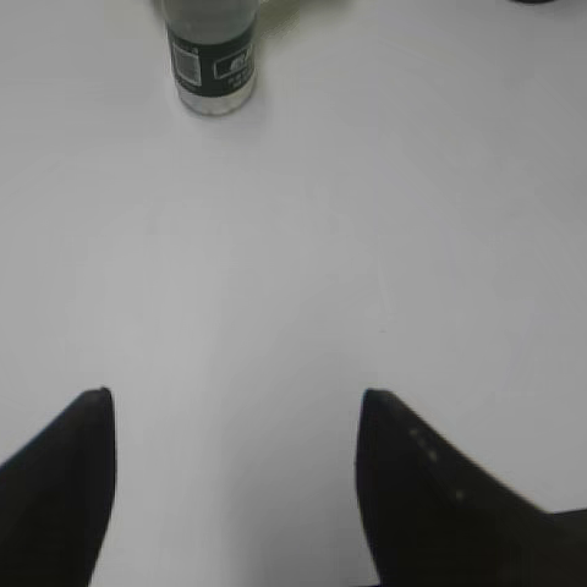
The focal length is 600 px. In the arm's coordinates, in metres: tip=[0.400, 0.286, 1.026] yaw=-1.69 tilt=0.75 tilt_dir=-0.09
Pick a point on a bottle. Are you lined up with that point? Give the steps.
Bottle: at (209, 31)
Where the gripper would land, going straight down: (237, 492)
Gap right in the image ≈ -0.018 m
Gap up in the image ≈ 0.260 m
Image right, in the arm's axes = (cos(yaw), sin(yaw)) = (cos(-1.69), sin(-1.69)) = (-0.119, -0.993)
Image up, in the arm's axes = (-sin(yaw), cos(yaw)) = (0.993, -0.119)
Move = gap right * image right + gap up * image up = -0.018 * (-0.119, -0.993) + 0.260 * (0.993, -0.119) = (0.260, -0.013) m
Goal = tip + move = (0.400, 0.286) + (0.260, -0.013) = (0.660, 0.273) m
Length of the move = sqrt(0.260^2 + (-0.013)^2) = 0.260 m
Lined up (within 0.02 m)? 0.260 >= 0.02, so no
